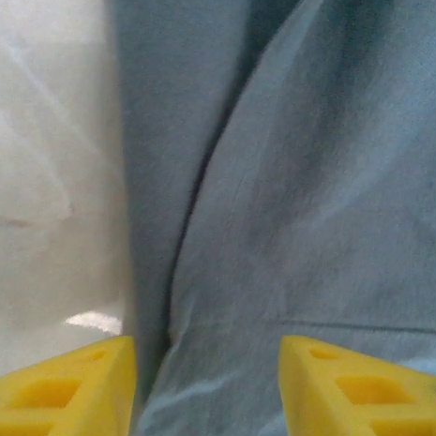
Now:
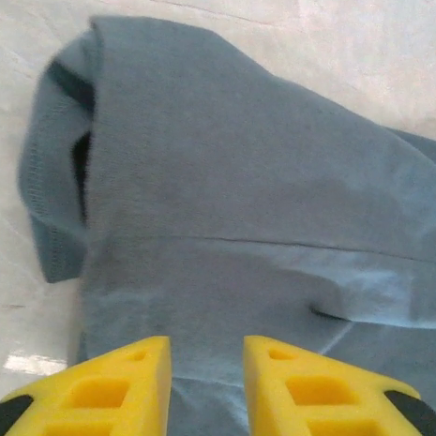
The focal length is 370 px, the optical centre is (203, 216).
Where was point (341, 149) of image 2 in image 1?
out of view
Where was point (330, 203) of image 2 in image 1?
out of view
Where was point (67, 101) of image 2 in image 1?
out of view
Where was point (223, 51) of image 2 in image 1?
out of view
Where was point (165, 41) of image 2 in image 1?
out of view
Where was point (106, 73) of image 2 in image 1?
out of view
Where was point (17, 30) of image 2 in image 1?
out of view
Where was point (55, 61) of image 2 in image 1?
out of view
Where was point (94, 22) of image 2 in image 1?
out of view
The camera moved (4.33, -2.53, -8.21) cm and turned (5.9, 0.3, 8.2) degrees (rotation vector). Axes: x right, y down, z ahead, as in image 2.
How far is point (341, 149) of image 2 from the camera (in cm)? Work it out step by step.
In image 1: out of view, so can't triangulate
Estimated depth ≈ 18.9 cm
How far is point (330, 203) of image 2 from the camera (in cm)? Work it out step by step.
In image 1: out of view, so can't triangulate
Estimated depth ≈ 18.9 cm
